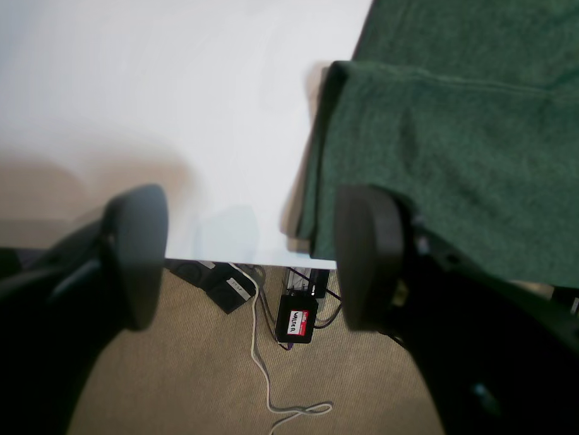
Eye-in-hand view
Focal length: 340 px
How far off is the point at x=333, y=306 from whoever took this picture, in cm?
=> 106.4 cm
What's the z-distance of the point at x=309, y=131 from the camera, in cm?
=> 16.6 cm
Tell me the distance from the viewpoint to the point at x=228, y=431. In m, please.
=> 1.113 m
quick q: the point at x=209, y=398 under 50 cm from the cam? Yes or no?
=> no
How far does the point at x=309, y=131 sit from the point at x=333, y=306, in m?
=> 0.960 m
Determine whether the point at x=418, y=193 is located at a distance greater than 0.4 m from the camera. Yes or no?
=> no
